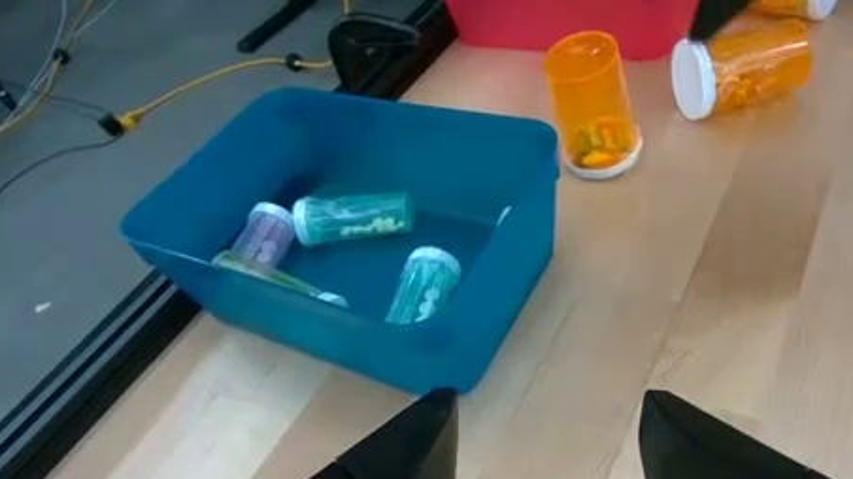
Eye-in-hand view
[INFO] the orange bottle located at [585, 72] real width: 3.9 cm
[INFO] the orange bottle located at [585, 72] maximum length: 7.7 cm
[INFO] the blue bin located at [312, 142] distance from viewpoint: 36.1 cm
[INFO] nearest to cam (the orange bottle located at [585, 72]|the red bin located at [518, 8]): the orange bottle
